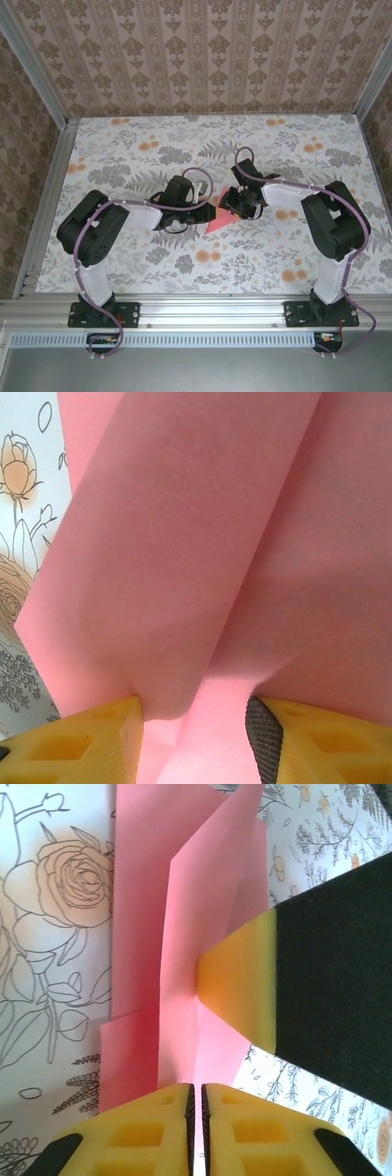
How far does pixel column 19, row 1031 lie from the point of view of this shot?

3.2 in.

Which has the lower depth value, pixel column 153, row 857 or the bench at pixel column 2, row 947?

The bench at pixel column 2, row 947.

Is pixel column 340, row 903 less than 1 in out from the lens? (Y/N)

N.

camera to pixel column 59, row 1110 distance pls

3.5 in.

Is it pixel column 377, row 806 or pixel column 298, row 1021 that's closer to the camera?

Pixel column 298, row 1021.

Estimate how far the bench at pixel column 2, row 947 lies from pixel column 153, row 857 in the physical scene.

2.4 in.

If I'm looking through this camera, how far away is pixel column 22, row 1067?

3.2 in.

